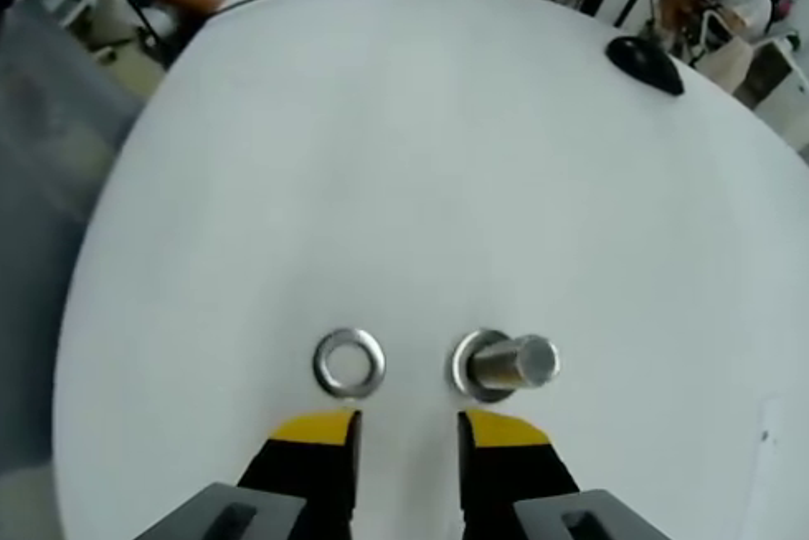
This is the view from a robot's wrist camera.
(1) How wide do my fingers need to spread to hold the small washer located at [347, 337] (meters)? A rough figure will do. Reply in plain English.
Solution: To grasp the small washer located at [347, 337], the gripper must open about 0.03 m.
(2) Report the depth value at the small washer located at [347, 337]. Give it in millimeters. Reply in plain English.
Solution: The small washer located at [347, 337] is at a depth of 169 mm.
